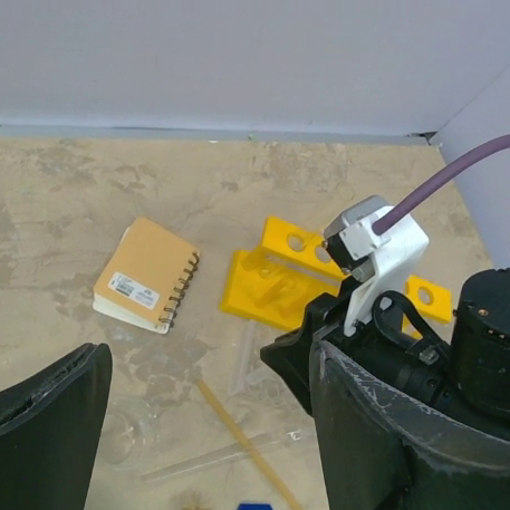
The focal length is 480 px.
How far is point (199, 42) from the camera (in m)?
0.51
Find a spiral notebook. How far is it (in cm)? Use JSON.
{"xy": [142, 284], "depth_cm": 49.2}
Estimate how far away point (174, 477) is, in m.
0.44
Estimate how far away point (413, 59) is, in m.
0.63
